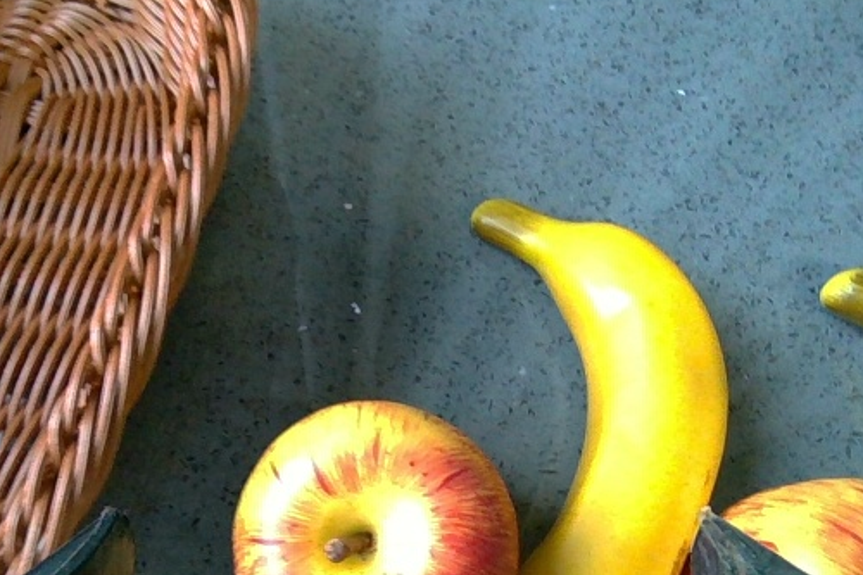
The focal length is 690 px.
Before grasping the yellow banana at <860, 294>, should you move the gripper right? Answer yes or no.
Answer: yes
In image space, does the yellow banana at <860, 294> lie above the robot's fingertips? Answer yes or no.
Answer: yes
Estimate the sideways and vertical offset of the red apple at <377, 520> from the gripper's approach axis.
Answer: left by 0.1 centimetres, down by 3.7 centimetres
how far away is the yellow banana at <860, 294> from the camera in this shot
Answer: 22.5 centimetres
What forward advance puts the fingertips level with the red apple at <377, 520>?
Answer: 4.6 centimetres
